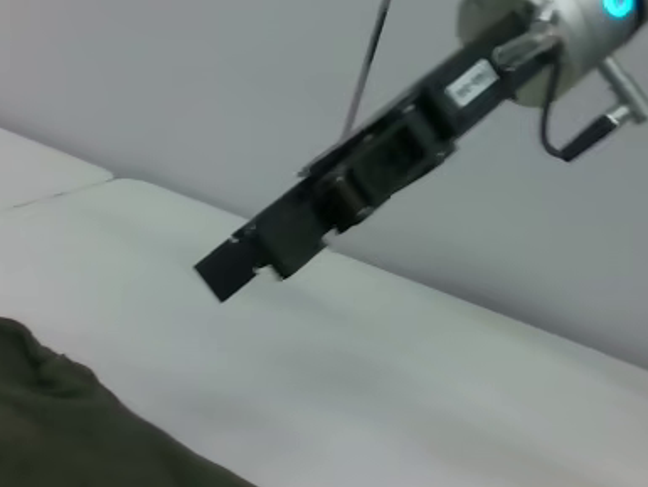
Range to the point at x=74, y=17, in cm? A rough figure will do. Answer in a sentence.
The camera is separated from the point at x=74, y=17 by 90 cm.

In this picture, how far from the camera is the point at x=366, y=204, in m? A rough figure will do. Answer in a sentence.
From the lens, the point at x=366, y=204 is about 0.42 m away.

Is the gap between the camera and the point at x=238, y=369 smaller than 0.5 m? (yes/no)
No

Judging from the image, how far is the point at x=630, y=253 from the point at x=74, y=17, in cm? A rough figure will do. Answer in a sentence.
The vector from the point at x=630, y=253 to the point at x=74, y=17 has a length of 51 cm.

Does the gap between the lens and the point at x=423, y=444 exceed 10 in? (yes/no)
Yes

